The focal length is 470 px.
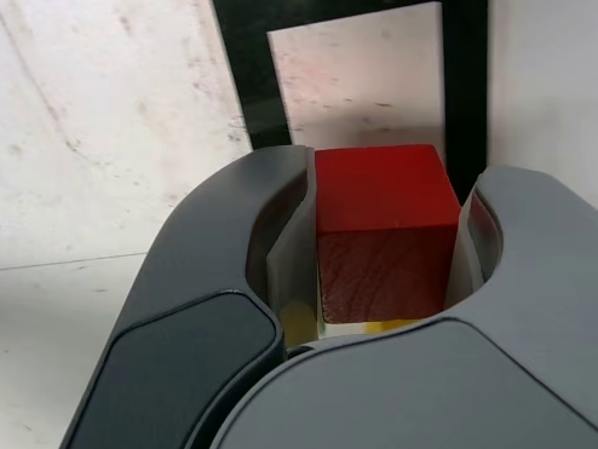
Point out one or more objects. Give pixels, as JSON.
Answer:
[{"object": "cube", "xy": [385, 228]}]

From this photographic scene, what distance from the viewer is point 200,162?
0.667 ft

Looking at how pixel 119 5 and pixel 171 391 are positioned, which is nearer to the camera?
pixel 171 391

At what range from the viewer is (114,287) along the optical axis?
0.25m

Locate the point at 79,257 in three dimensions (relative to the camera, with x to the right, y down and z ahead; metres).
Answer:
(-0.111, 0.016, 0.239)

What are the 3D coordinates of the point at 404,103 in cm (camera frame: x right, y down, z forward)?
(4.1, -4.7, 18.3)

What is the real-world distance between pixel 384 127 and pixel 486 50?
0.05 metres

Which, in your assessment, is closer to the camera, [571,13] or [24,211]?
[571,13]

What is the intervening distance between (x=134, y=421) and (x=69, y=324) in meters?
0.23

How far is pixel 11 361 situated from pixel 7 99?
6.95 inches

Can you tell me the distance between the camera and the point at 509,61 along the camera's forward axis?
17.1 cm

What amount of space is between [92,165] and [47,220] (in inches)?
1.70

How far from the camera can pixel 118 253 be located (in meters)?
0.23

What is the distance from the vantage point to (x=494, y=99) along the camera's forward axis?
180 millimetres

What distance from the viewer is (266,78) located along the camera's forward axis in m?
0.18

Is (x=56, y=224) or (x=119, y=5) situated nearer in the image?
(x=119, y=5)

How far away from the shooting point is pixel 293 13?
0.17m

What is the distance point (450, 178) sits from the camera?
20.1cm
